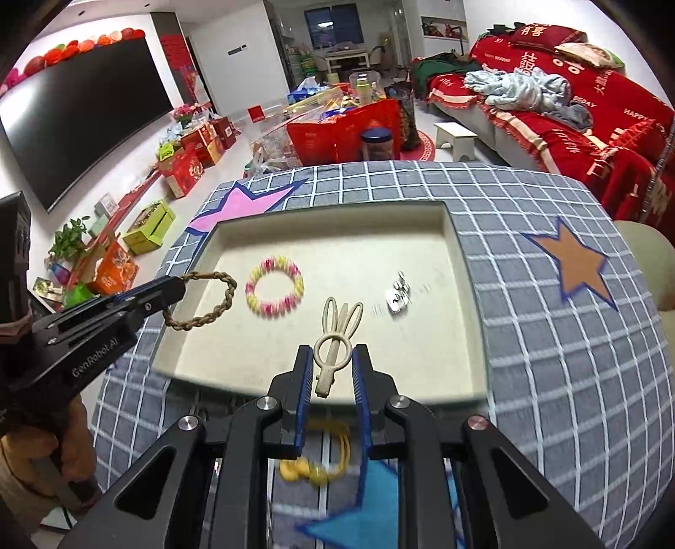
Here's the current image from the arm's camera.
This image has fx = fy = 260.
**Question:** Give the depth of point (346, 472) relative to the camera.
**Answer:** 6.1 in

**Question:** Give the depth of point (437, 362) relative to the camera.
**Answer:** 7.5 in

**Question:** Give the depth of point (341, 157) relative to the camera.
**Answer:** 26.1 in

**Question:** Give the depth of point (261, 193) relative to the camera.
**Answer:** 16.4 in

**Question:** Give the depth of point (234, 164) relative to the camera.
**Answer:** 80.4 in

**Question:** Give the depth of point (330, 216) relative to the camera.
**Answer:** 11.5 in

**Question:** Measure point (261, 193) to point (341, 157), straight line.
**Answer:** 13.8 in

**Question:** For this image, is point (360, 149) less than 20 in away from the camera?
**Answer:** No

